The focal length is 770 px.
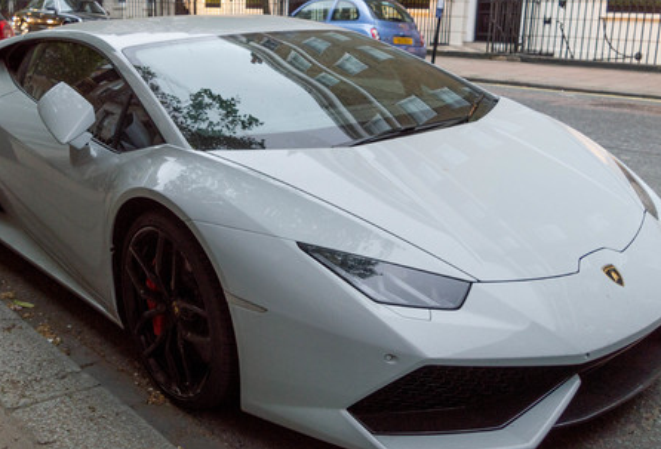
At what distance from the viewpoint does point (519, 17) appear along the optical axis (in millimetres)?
19446

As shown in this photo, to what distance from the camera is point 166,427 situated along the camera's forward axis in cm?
265

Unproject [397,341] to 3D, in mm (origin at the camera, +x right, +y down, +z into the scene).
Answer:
(179, 312, 2081)

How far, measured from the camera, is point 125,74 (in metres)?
3.09

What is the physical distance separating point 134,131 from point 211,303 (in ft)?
2.91

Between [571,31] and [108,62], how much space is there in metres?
17.2

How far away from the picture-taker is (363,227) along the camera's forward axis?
230cm

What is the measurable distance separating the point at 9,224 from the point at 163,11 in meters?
29.7

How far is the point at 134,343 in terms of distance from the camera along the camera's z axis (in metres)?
3.18

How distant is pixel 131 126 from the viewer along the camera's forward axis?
2975 mm

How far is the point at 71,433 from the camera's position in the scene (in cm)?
252

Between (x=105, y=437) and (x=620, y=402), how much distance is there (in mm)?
1620

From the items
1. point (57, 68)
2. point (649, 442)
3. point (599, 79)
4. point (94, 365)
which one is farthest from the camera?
point (599, 79)

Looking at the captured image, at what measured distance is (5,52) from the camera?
4108mm

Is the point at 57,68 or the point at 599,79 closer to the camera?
the point at 57,68

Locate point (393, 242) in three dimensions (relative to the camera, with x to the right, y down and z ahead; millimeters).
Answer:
(183, 51, 2268)

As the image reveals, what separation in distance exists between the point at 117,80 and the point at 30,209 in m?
0.85

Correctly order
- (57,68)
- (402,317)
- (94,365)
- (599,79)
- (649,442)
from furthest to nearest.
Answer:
(599,79)
(57,68)
(94,365)
(649,442)
(402,317)

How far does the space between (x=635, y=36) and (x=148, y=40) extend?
16.4 m

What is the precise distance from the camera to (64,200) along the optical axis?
321 centimetres

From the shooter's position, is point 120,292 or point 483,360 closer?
point 483,360

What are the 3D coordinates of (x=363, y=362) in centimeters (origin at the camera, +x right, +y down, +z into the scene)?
(9, 38, 213)

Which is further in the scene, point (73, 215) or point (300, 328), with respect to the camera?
point (73, 215)
